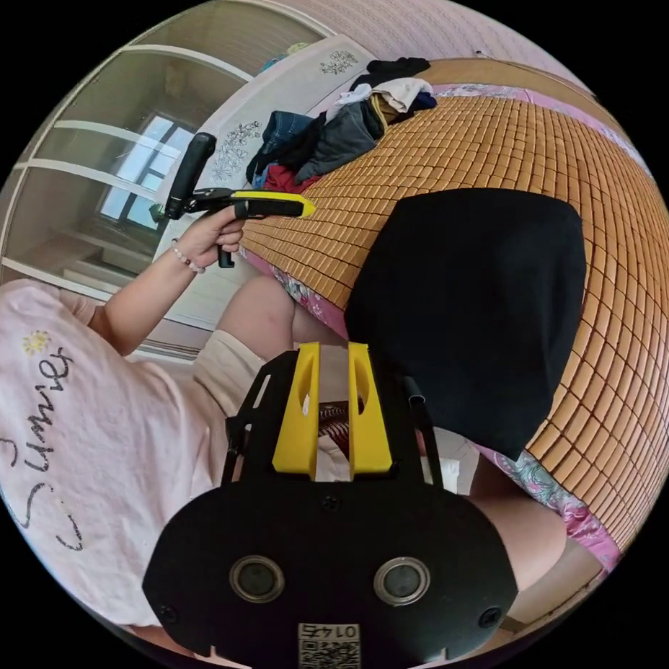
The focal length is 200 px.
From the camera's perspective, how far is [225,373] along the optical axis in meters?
0.441

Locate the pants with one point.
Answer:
(476, 308)

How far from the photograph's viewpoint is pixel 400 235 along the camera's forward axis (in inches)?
12.82

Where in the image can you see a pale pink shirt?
[94, 423]

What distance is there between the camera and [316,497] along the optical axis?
0.141ft

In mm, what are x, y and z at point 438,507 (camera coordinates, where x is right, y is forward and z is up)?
(29, 38, -47)

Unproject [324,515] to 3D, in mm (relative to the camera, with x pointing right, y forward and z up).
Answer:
(-2, 38, -46)

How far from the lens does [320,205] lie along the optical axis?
63.0 cm

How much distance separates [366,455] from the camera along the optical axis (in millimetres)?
59

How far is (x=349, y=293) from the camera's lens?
17.83 inches

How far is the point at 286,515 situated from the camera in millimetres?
38

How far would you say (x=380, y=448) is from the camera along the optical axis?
2.40 inches
